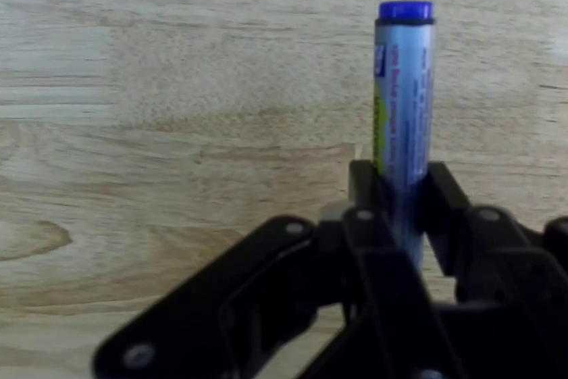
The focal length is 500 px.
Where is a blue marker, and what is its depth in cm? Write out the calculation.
Location: (404, 23)
Opposite edges: (373, 133), (429, 134)
Apparent size = sqrt((429 - 373)**2 + (134 - 133)**2) = 56 px
Real size ~ 1.8 cm
Distance from the camera = focal length * real size / apparent size = 500 * 1.8 / 56 = 16.1 cm
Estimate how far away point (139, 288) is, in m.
0.272
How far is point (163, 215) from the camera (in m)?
0.267
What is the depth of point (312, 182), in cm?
27.2
